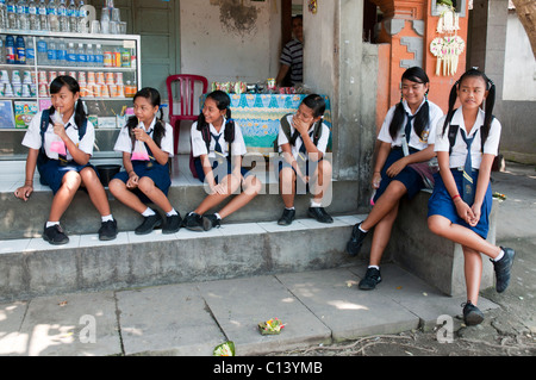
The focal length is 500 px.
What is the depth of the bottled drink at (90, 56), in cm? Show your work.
Edges: (90, 43), (90, 66)
Physical span ~ 25.1 cm
Span in pixels = 66 - 43 = 23 px
Depth = focal length * physical span / span in pixels = 500 * 25.1 / 23 = 545.7 cm
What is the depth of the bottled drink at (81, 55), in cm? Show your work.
Edges: (81, 43), (81, 66)
Physical span ~ 25.7 cm
Span in pixels = 66 - 43 = 23 px
Depth = focal length * physical span / span in pixels = 500 * 25.7 / 23 = 558.7 cm
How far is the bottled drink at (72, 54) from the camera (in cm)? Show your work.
Edges: (71, 42), (71, 65)
Physical span ~ 26.1 cm
Span in pixels = 65 - 42 = 23 px
Depth = focal length * physical span / span in pixels = 500 * 26.1 / 23 = 567.4 cm
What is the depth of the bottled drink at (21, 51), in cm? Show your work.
Edges: (20, 35), (20, 64)
Physical span ~ 30.2 cm
Span in pixels = 64 - 35 = 29 px
Depth = focal length * physical span / span in pixels = 500 * 30.2 / 29 = 520.7 cm
